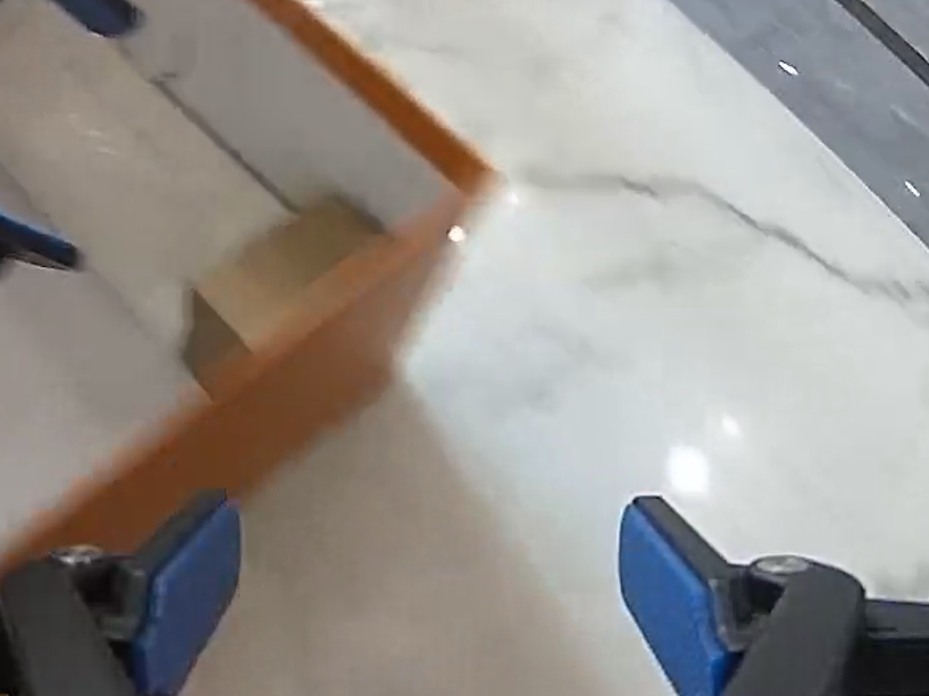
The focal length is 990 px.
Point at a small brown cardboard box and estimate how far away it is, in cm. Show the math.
Pixel: (241, 298)
Edge pixels: (184, 344), (361, 214)
Apparent size = sqrt((361 - 184)^2 + (344 - 214)^2) = 220 px
Actual size: about 6.9 cm
Depth = focal length * actual size / apparent size = 990 * 6.9 / 220 = 31.1 cm
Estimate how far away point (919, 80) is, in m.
1.314
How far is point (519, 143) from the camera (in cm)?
43.4
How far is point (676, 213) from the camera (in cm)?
43.8
